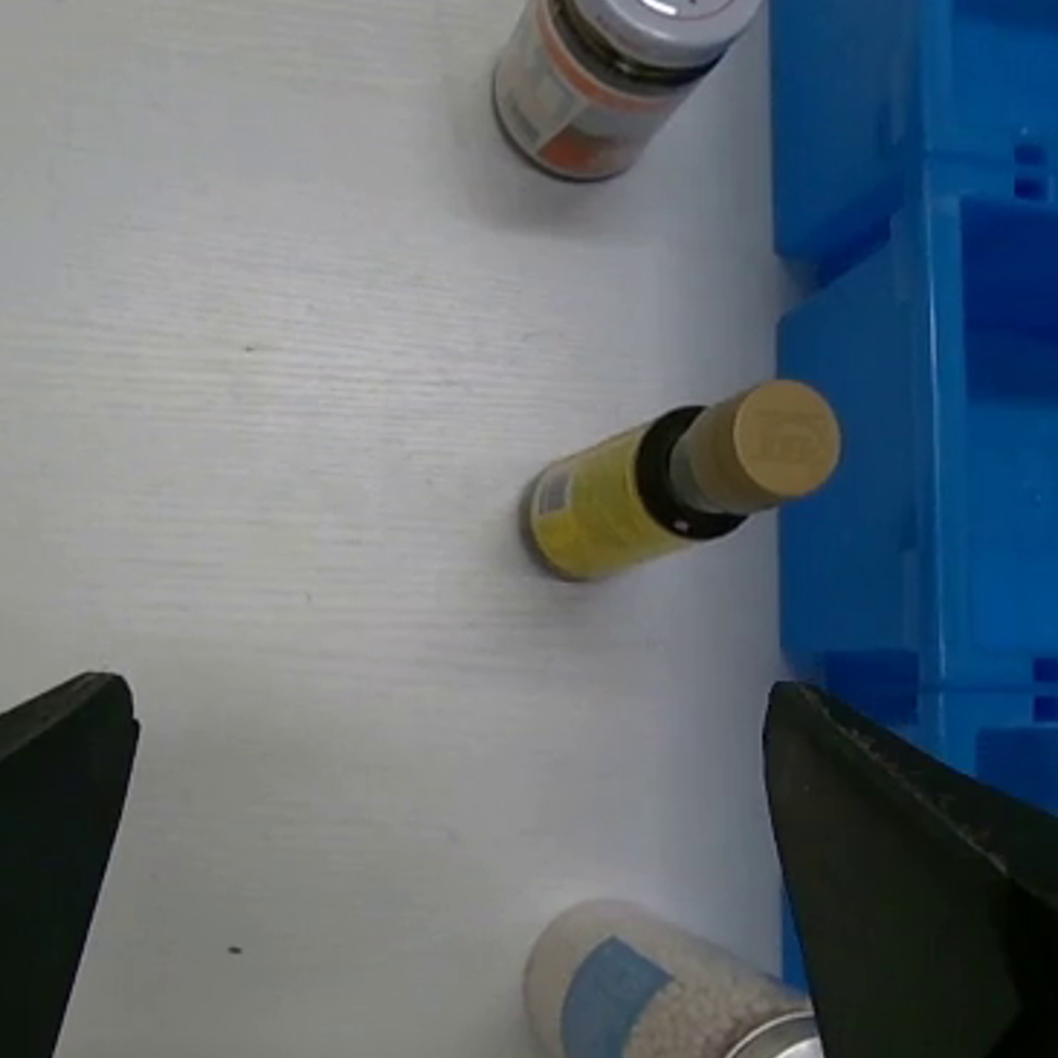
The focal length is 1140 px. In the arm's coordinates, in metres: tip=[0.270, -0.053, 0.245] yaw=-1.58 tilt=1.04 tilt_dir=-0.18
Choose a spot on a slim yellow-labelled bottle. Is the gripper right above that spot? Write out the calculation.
Slim yellow-labelled bottle: pixel (688, 476)
Spot straight below the gripper: (276, 715)
Offset right in the picture ≈ 0.087 m
Offset up in the picture ≈ 0.058 m
Picture right, in the arm's axes = (cos(yaw), sin(yaw)) = (cos(-1.58), sin(-1.58)) = (-0.009, -1.000)
Picture up, in the arm's axes = (-sin(yaw), cos(yaw)) = (1.000, -0.009)
Move = offset right · picture right + offset up · picture up = 0.087 · (-0.009, -1.000) + 0.058 · (1.000, -0.009) = (0.057, -0.088) m
New position = tip + move = (0.270, -0.053) + (0.057, -0.088) = (0.327, -0.141) m
Distance to move = √(0.057² + (-0.088)²) = 0.105 m
Lined up (within 0.02 m)? 0.105 ≥ 0.02, so no
